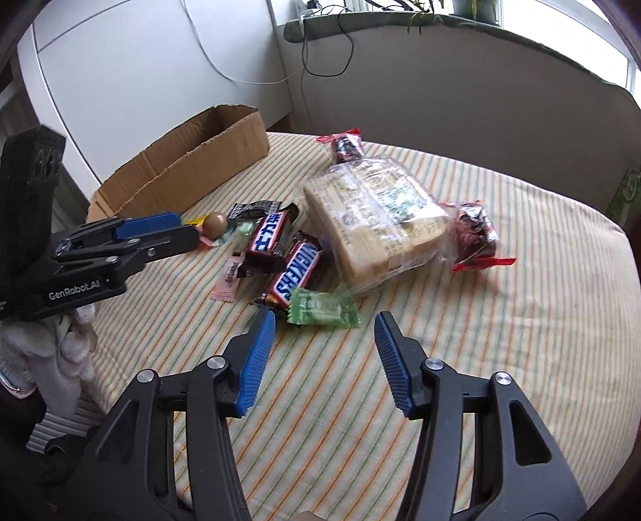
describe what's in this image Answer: A round table with a striped cloth holds wrapped snacks, a bag of what looks like bread and an open box, with one gripper in the foreground and another at the left near a gloved hand.
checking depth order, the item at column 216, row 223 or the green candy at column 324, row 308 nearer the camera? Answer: The green candy is the nearer one.
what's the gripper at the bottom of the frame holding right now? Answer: nothing, its jaws are open
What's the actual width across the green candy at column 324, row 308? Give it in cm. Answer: Around 2.2 cm across.
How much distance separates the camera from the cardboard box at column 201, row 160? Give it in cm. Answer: Roughly 23.7 cm from the viewpoint.
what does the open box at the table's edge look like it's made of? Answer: It looks like it's made of brown cardboard.
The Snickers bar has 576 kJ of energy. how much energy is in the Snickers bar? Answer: The Snickers bar has 576 kJ of energy.
